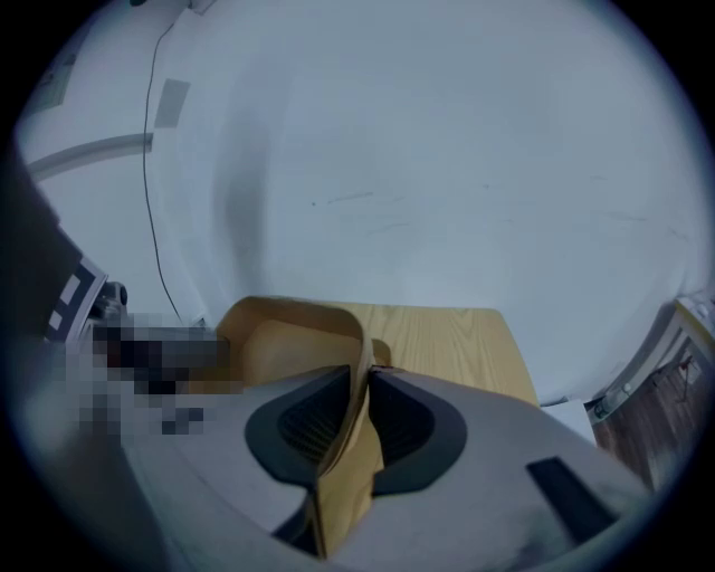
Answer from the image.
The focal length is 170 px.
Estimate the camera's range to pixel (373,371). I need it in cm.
approx. 9.9 cm
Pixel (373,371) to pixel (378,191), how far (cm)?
approx. 28.8 cm
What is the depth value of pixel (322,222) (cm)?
approx. 34.1 cm
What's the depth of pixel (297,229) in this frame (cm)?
approx. 36.6 cm
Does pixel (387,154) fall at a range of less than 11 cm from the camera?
nope
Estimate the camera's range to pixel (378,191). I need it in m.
approx. 0.281 m
